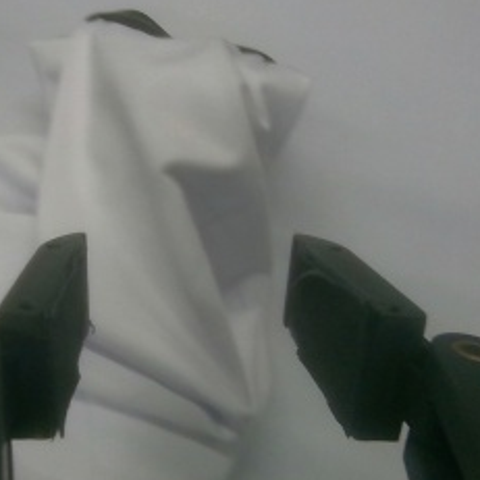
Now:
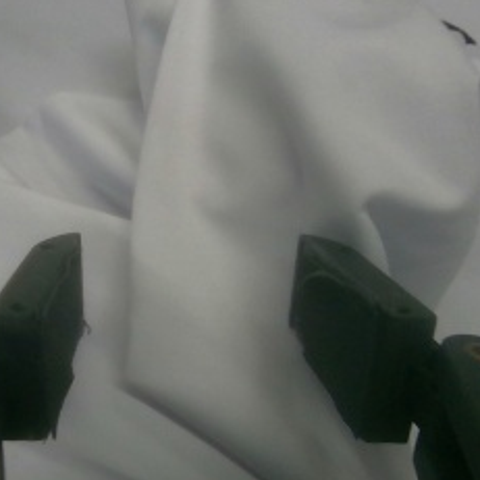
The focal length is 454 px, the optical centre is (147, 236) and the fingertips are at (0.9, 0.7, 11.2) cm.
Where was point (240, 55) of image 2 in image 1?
[105, 94]
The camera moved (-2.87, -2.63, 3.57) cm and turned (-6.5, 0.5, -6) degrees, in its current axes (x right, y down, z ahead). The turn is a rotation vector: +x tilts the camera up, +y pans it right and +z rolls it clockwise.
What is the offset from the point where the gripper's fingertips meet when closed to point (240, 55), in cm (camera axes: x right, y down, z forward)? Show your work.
Same point in image 1: (105, 94)
Lens distortion: small
Corrected for the turn = (105, 94) rotated by (6.5, -0.5, 6) degrees = (118, 31)
Shift in x = 118 − 240 = -122 px
Pixels from centre = 118 − 147 = -29 px
Depth = (focal length × move right − pixels from centre × move ahead) ÷ shift = (454 × (-2.87) − (-29) × 3.57) ÷ (-122) = (-1302.98 − (-103.53)) ÷ (-122) = -1199.45 ÷ (-122) = 9.8 cm
Right of the camera = (x − centre x) × depth ÷ focal length = (240 − 147) × 9.8 ÷ 454 = 2.0 cm
Down from the camera = (y − centre y) × depth ÷ focal length = (55 − 236) × 9.8 ÷ 454 = -3.9 cm
From the fingertips = (right, down, depth) − fingertips = (2.0, -3.9, 9.8) − (0.9, 0.7, 11.2) = (1.1, -4.6, -1.4) cm
Between the fingers? no
